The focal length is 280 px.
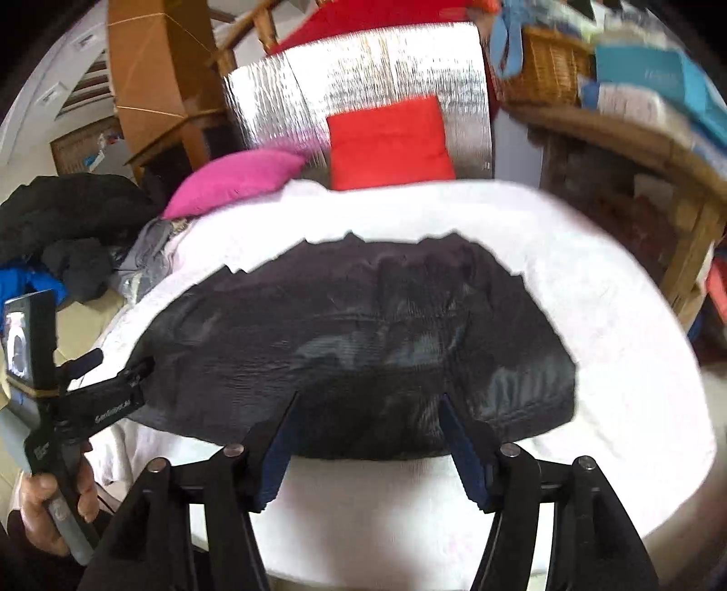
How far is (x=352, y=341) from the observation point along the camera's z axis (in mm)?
229

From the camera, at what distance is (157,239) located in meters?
0.630

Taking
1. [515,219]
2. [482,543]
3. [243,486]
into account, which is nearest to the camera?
[243,486]

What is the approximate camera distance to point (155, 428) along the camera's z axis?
0.243 m

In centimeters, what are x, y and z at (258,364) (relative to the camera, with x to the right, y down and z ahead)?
(-9.4, 3.8, 22.4)

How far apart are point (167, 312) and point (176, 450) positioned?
0.210 metres

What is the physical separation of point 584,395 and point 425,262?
0.221 meters

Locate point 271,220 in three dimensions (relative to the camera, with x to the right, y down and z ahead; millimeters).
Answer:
(-238, -246, 631)

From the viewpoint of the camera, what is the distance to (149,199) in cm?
63.2

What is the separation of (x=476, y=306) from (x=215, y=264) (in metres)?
0.586

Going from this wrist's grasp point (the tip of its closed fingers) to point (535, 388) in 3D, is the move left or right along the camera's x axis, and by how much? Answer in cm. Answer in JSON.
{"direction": "right", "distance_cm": 12.6}

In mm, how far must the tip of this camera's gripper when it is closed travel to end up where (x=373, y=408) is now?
71

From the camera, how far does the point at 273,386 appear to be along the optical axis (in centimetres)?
21.1

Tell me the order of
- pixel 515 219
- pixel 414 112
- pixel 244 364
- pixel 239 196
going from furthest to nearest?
pixel 414 112 > pixel 239 196 > pixel 515 219 > pixel 244 364

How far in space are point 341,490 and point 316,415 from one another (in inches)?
2.79

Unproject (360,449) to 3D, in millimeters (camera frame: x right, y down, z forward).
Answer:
(-6, 99, 197)

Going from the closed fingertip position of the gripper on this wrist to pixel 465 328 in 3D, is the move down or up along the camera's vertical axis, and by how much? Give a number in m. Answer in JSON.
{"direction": "up", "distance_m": 0.029}

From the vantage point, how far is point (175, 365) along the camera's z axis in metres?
0.249

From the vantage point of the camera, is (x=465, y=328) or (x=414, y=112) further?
(x=414, y=112)

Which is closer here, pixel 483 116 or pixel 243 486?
pixel 243 486

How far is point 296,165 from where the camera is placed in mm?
768

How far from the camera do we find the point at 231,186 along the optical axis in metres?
0.600

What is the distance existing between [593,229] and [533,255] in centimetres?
23.1

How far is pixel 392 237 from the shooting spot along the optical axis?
0.471m

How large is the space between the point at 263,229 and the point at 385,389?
575 millimetres

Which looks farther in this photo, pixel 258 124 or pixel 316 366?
pixel 258 124

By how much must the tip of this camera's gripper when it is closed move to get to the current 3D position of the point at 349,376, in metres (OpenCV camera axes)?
(-0.016, 0.007, 0.081)
